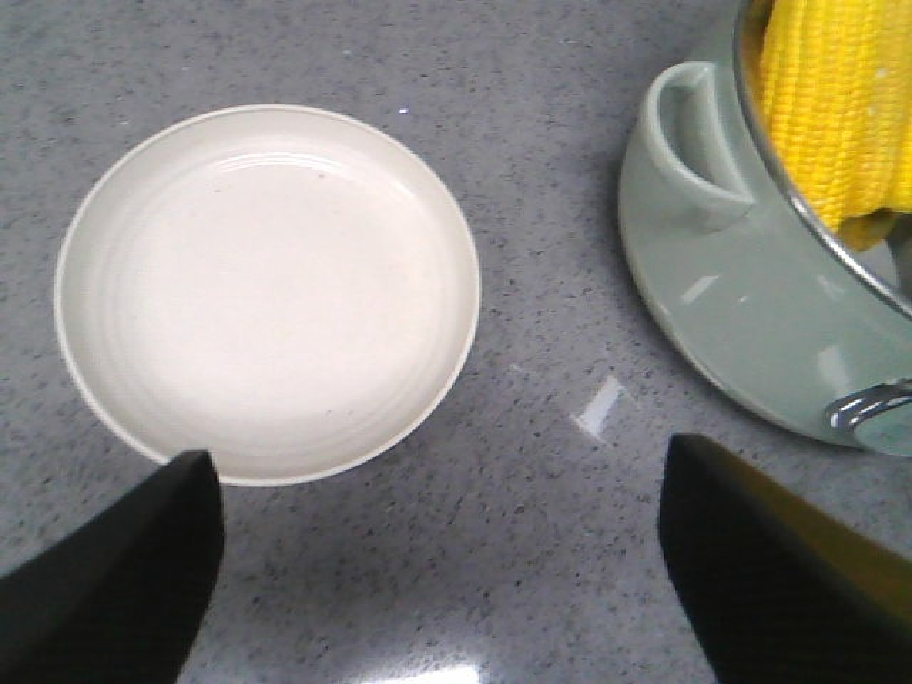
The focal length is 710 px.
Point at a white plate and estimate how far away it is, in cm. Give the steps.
Position in the image: (267, 284)
Opposite edges: (54, 294), (478, 294)
Apparent span = 478 - 54 = 424 px
True span ≈ 19.2 cm
Depth = focal length * true span / apparent span = 710 * 19.2 / 424 = 32.2 cm
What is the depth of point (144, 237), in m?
0.346
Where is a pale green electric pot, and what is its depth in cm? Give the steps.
Position in the image: (795, 321)
Opposite edges: (661, 74), (888, 452)
Apparent span = sqrt((888 - 661)^2 + (452 - 74)^2) = 441 px
True span ≈ 20.1 cm
Depth = focal length * true span / apparent span = 710 * 20.1 / 441 = 32.4 cm
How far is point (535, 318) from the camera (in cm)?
38.5
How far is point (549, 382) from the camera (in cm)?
37.3
